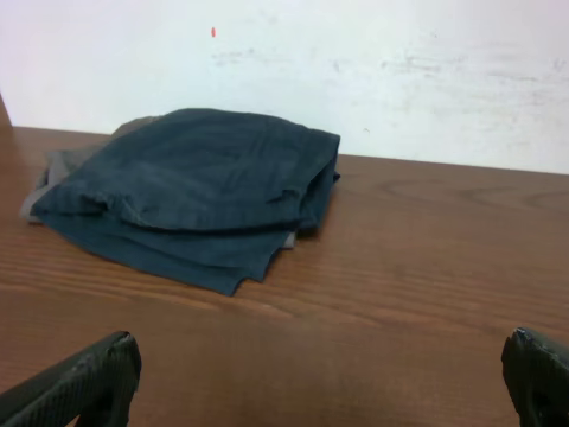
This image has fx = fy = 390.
- Looking at this photo, is the point at (217,102) or the point at (362,401) farther from where the picture was taken?
- Measured from the camera, the farther of the point at (217,102) and the point at (362,401) is the point at (217,102).
- Find which of the point at (488,336) and the point at (288,205) lies farther from the camera.
- Seen from the camera, of the point at (488,336) and the point at (288,205) the further one is the point at (288,205).
- Range to the point at (8,171)?
- The camera is separated from the point at (8,171) by 543 millimeters.
- Tell me the distance between the camera and the point at (179,26).
- Along the camera's viewing axis, the point at (179,26) is 560 millimeters out.
- How far into the scene is the point at (554,180), counting from the camera?
- The range from the camera to the point at (554,180) is 546 millimeters.
- I want to know how far the point at (217,102) is from the point at (362,401).
- A string stretched from the point at (217,102) to the point at (362,401) would measure 486 millimeters.
- Between the point at (179,26) and the point at (488,336), how far is it?
- distance from the point at (488,336) to the point at (179,26) is roughly 548 millimeters
